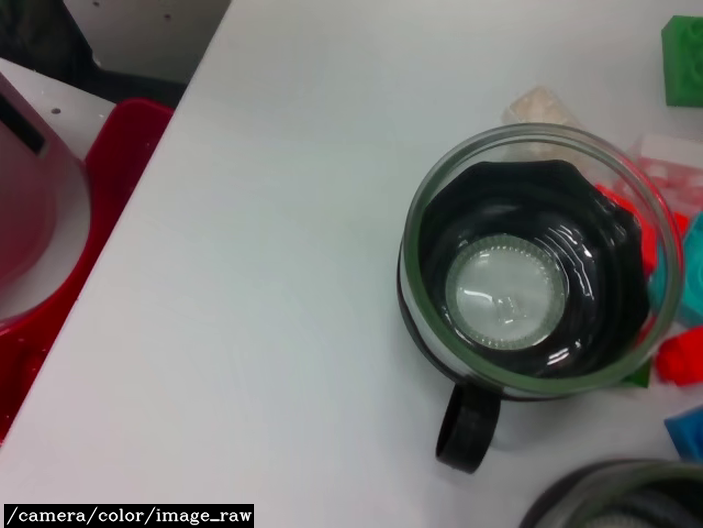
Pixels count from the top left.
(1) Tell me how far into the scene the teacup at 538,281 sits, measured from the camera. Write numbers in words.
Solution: Twenty-two centimetres
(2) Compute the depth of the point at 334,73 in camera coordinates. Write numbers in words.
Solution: Twenty-five centimetres
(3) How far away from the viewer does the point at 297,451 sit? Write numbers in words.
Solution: Twenty-one centimetres
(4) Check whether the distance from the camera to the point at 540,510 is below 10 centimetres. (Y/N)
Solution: N
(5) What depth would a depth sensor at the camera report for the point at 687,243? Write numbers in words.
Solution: Twenty-two centimetres
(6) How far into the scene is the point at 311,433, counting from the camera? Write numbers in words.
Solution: Twenty-one centimetres
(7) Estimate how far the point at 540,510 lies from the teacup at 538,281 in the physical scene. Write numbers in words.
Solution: Seven centimetres
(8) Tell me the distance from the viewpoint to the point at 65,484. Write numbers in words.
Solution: Twenty-one centimetres
